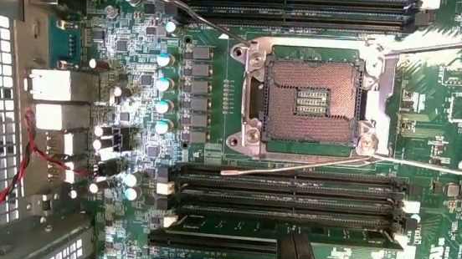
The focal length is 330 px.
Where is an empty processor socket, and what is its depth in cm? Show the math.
Location: (310, 102)
Endpoints: (265, 99), (361, 104)
Size in pixels = √((361 − 265)² + (104 − 99)²) = 96 px
Physical size ≈ 5.9 cm
Distance from the camera = focal length × physical size / size in pixels = 330 × 5.9 / 96 = 20.3 cm
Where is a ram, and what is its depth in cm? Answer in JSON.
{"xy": [251, 233], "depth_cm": 19.1}
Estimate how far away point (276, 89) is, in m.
0.203
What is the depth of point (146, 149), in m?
0.217
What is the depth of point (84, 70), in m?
0.205
